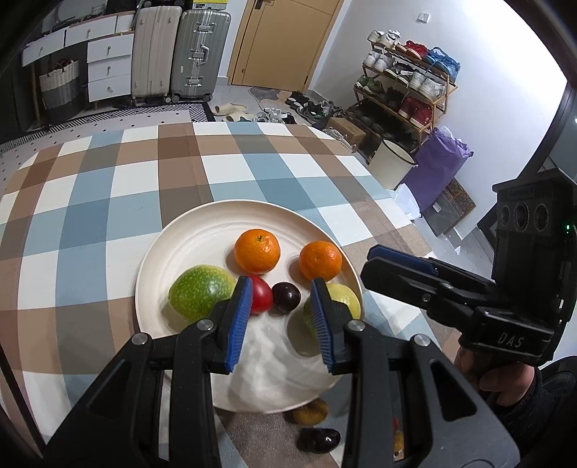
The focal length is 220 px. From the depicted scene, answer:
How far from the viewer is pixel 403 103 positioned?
1294 millimetres

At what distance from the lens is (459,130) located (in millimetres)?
1145

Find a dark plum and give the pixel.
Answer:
[319,440]

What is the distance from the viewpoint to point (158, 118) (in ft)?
4.443

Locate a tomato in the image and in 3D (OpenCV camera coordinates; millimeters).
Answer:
[260, 295], at (-19, 59, 183)

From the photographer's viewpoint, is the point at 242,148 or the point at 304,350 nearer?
the point at 304,350

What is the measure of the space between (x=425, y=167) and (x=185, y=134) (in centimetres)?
144.8

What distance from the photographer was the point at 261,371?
16.8 cm

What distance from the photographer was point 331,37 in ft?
6.594

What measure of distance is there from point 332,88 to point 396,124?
1191 mm

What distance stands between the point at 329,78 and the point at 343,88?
0.324m

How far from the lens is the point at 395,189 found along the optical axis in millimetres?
1400

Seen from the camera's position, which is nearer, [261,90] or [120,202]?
[120,202]

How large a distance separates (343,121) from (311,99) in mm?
1027

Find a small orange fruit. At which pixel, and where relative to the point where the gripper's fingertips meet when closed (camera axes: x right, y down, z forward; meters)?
(311, 412), offset (0.024, 0.121, 0.005)

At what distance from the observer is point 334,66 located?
7.096ft

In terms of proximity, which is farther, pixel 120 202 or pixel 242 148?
pixel 242 148

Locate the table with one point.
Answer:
[90,215]

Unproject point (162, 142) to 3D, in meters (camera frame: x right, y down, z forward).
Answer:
(-0.215, -0.150, 0.336)

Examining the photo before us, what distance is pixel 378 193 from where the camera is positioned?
43.5 centimetres

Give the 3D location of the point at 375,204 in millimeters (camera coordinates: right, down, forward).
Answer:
(182, -42, 406)
